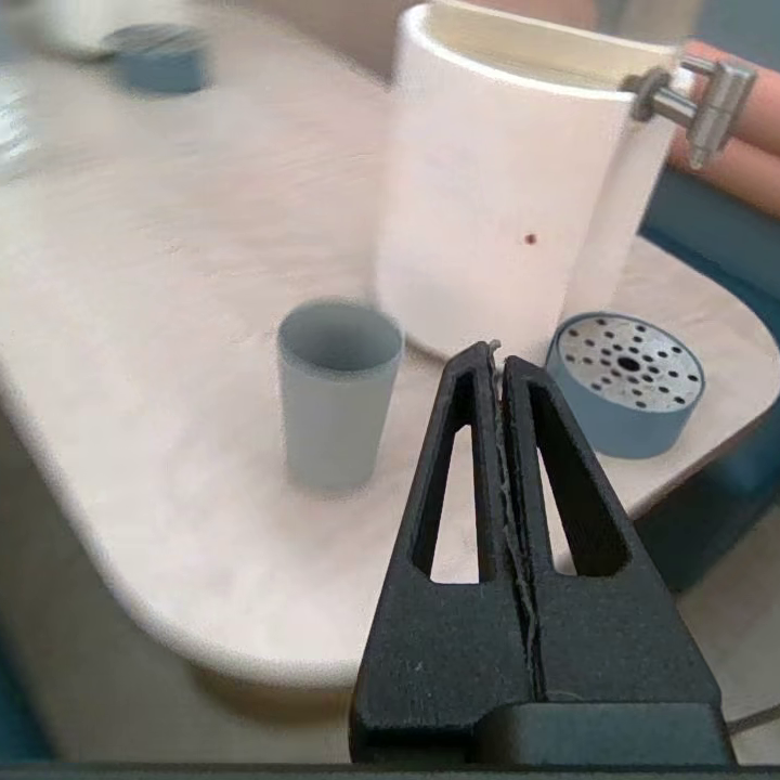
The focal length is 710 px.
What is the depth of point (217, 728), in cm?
107.9
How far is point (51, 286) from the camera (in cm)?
60.8
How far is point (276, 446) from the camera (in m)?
0.507
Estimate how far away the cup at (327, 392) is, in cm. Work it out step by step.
Actual span ≈ 12.7 cm
Edges: (305, 486), (350, 300)
Apparent span = √((350 - 305)² + (486 - 300)²) = 191 px
Distance from the camera = focal length × actual span / apparent span = 710 × 12.7 / 191 = 47.2 cm
